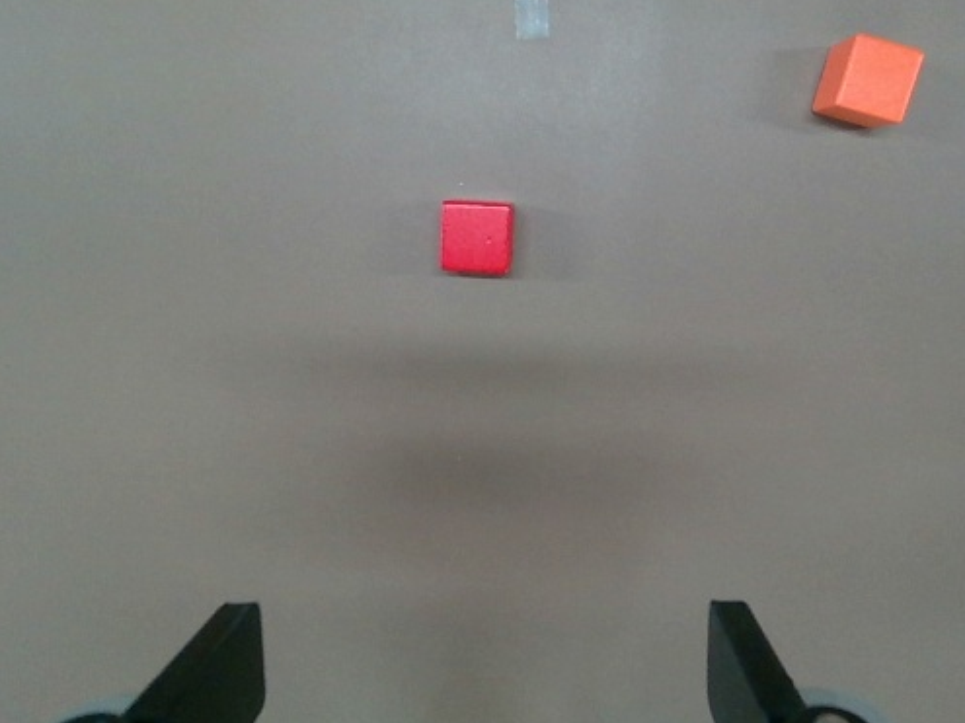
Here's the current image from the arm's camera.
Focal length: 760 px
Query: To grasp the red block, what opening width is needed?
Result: 54 mm
